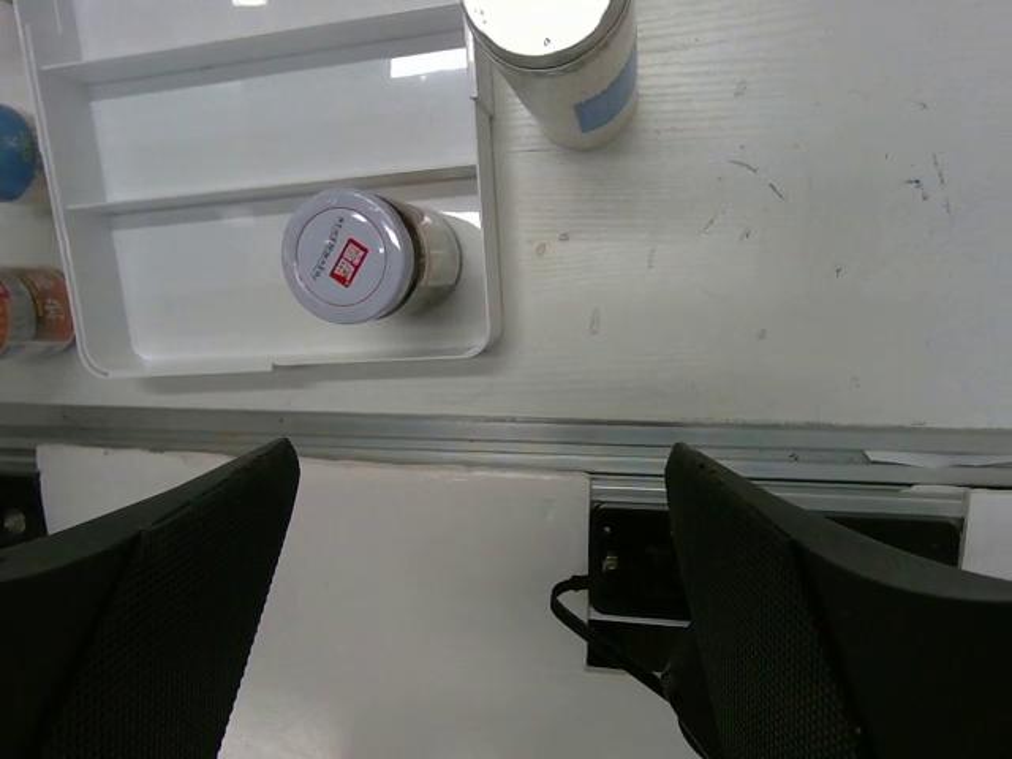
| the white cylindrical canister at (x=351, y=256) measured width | 5.6 cm |
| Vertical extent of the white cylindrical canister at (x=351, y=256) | 10.0 cm |
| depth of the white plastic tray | 38.7 cm |
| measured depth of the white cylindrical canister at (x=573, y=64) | 21.2 cm |
